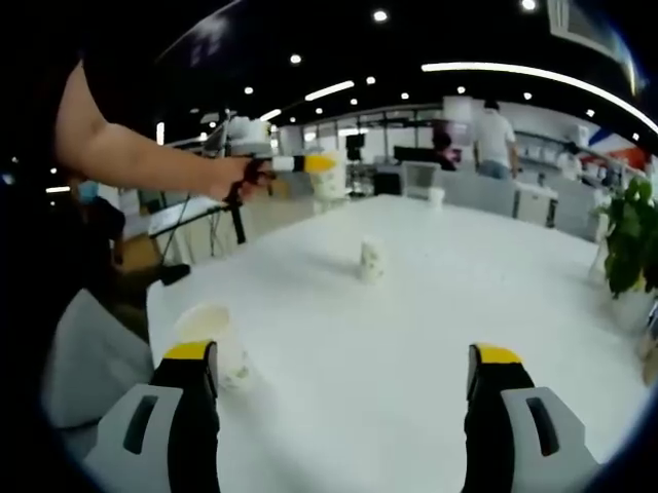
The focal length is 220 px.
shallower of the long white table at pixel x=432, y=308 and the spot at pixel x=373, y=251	The long white table at pixel x=432, y=308.
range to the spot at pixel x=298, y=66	284.8 centimeters.
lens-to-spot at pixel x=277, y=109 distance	481.6 centimeters.
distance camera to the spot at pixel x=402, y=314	32.8 centimeters.
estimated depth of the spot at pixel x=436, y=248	53.8 centimeters.
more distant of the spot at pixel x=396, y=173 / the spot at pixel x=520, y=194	The spot at pixel x=396, y=173.
